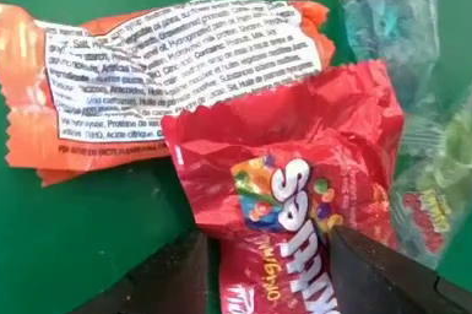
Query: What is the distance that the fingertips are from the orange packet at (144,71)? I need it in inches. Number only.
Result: 2.2
